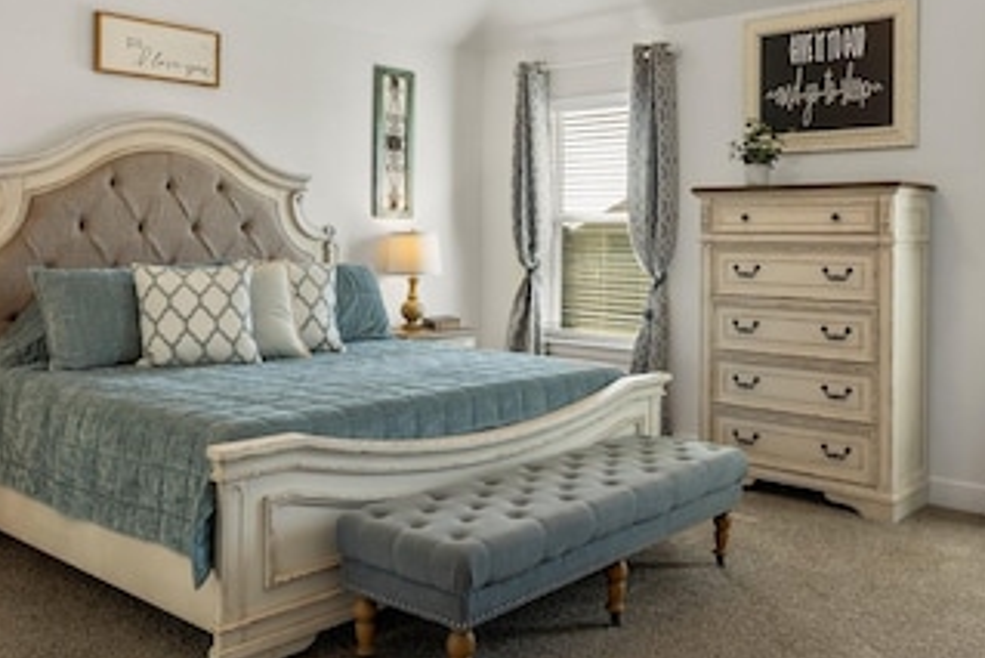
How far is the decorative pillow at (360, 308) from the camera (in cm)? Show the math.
Edges: (362, 264), (362, 342)
Actual size ≈ 40.0 cm
Size in pixels = 342 - 264 = 78 px
Focal length ≈ 980 px
Depth = focal length · actual size / size in pixels = 980 · 40.0 / 78 = 502.6 cm
